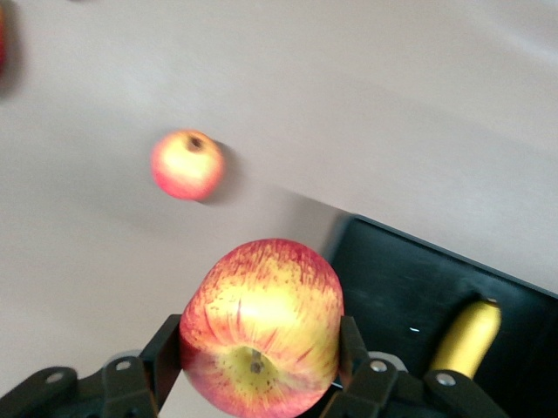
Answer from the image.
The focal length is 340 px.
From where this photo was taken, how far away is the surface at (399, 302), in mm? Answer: 428 mm
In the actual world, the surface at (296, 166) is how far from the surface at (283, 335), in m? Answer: 0.311 m
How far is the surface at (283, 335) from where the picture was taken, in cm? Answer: 12.0 cm
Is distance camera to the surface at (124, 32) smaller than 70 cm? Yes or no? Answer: Yes
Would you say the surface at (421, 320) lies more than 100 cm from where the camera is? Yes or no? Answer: No
